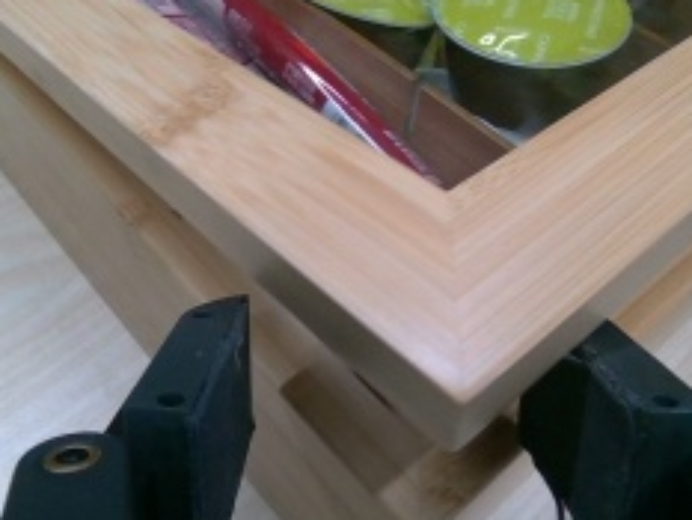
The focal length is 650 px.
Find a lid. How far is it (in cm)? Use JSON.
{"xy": [533, 13], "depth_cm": 17.0}
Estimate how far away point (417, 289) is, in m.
0.08
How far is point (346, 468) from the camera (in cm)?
10.6
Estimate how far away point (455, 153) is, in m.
0.16
